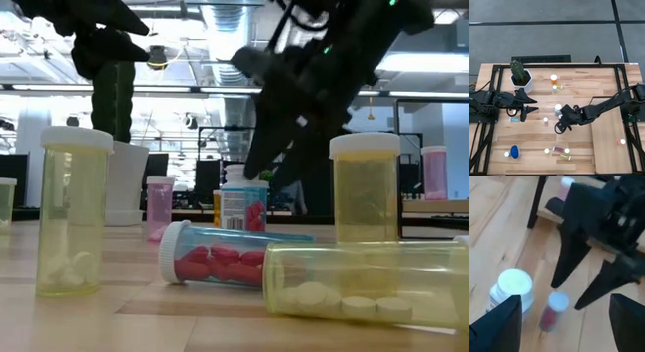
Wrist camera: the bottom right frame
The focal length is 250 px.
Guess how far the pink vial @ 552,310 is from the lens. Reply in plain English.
The pink vial @ 552,310 lies at roughly 0.304 metres from the camera.

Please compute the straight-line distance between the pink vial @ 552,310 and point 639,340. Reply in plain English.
The straight-line distance between the pink vial @ 552,310 and point 639,340 is 0.228 metres.

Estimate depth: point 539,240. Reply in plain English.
The scene depth at point 539,240 is 0.466 metres.

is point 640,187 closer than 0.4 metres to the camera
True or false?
True.

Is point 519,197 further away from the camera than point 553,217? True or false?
True.

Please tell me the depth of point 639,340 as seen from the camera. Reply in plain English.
The estimated depth of point 639,340 from the camera is 0.081 metres.

